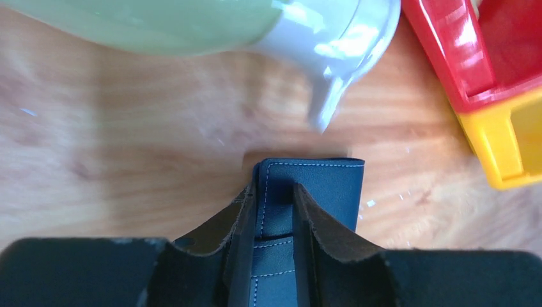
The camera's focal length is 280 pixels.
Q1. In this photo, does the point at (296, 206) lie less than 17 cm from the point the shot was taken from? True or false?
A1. True

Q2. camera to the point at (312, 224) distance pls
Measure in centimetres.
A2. Approx. 9.0 cm

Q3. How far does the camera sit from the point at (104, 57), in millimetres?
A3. Approx. 106 mm

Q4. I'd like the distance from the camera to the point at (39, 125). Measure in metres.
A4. Approx. 0.101 m

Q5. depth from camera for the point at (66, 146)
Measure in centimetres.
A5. Approx. 10.6 cm

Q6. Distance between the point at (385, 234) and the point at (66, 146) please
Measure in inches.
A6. Approx. 8.8 in

